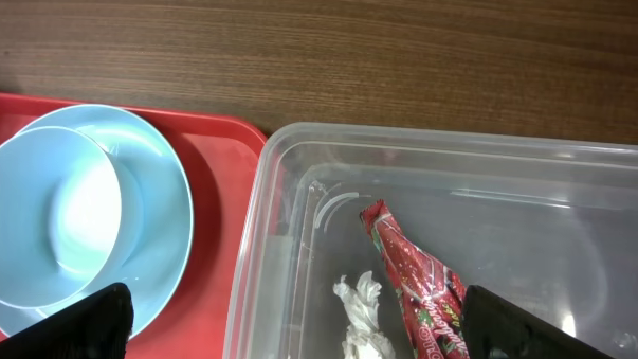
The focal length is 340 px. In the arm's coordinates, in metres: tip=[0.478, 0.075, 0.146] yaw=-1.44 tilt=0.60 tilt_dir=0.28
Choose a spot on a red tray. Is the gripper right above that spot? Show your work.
Red tray: pixel (218, 143)
Where the gripper would land: (318, 259)
Offset right in the image ≈ -0.077 m
Offset up in the image ≈ 0.086 m
Image right, in the arm's axes = (cos(yaw), sin(yaw)) = (cos(-1.44), sin(-1.44)) = (0.130, -0.991)
Image up, in the arm's axes = (-sin(yaw), cos(yaw)) = (0.991, 0.130)
Move = offset right × image right + offset up × image up = -0.077 × (0.130, -0.991) + 0.086 × (0.991, 0.130) = (0.075, 0.087) m
Goal = tip + move = (0.478, 0.075) + (0.075, 0.087) = (0.553, 0.162) m
Distance to move = √(0.075² + 0.087²) = 0.115 m
Lined up (within 0.02 m)? 0.115 ≥ 0.02, so no
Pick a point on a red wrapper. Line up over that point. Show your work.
Red wrapper: pixel (427, 285)
Where the gripper would land: (318, 259)
Offset right in the image ≈ 0.069 m
Offset up in the image ≈ -0.014 m
Image right, in the arm's axes = (cos(yaw), sin(yaw)) = (cos(-1.44), sin(-1.44)) = (0.130, -0.991)
Image up, in the arm's axes = (-sin(yaw), cos(yaw)) = (0.991, 0.130)
Move = offset right × image right + offset up × image up = 0.069 × (0.130, -0.991) + (-0.014) × (0.991, 0.130) = (-0.005, -0.070) m
Goal = tip + move = (0.478, 0.075) + (-0.005, -0.070) = (0.473, 0.005) m
Distance to move = √((-0.005)² + (-0.070)²) = 0.070 m
Lined up before moving (within 0.02 m)? 0.070 ≥ 0.02, so no
